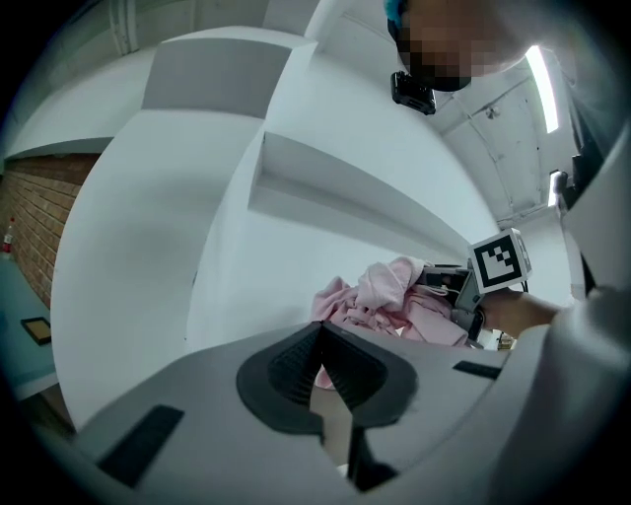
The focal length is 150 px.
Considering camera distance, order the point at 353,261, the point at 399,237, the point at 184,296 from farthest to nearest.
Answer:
the point at 399,237
the point at 353,261
the point at 184,296

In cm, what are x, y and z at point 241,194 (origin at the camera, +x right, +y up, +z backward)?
(-17.3, 12.5, -30.4)

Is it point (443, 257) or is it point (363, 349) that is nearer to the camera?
point (363, 349)

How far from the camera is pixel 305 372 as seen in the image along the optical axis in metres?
0.078

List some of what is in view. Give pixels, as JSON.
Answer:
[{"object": "pink clothes", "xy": [385, 295]}]

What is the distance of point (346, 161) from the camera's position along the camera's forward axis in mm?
370

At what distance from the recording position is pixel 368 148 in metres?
0.390

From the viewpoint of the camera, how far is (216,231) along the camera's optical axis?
0.215m

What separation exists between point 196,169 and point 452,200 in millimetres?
974

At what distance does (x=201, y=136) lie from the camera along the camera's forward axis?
8.26 inches

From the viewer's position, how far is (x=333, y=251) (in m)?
0.479

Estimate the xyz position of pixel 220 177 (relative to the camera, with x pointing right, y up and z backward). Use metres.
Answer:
(-0.165, 0.123, -0.211)

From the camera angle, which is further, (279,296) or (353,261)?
(353,261)

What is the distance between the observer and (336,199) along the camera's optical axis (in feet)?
1.733

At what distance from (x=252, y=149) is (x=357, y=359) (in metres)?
0.378

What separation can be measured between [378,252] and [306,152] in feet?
1.392

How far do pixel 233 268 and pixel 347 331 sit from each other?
357 mm

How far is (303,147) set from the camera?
0.340 m
